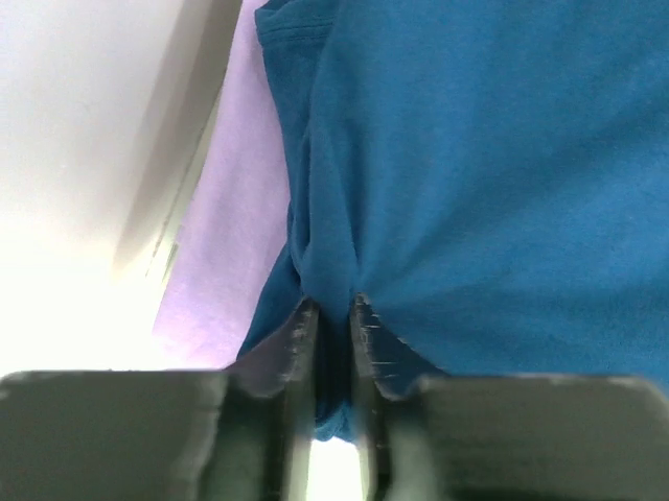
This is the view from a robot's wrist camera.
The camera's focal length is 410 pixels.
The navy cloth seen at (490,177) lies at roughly 6.3 inches from the camera.
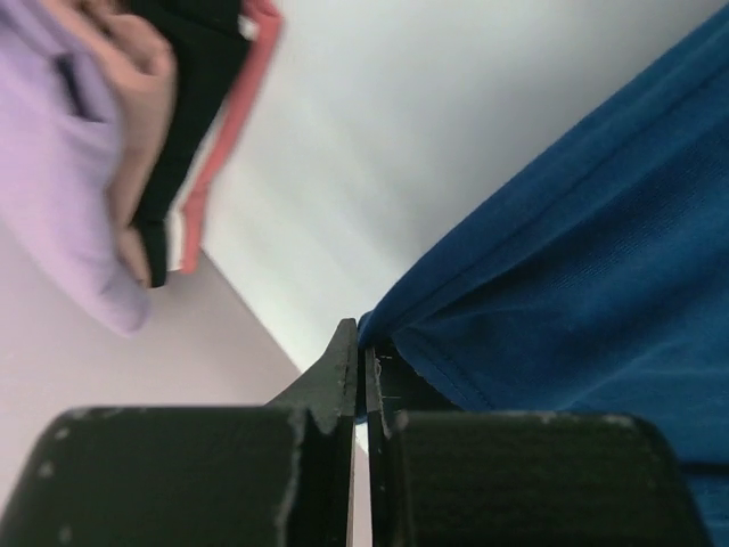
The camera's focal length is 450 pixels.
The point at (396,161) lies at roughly 7.9 inches from the camera.
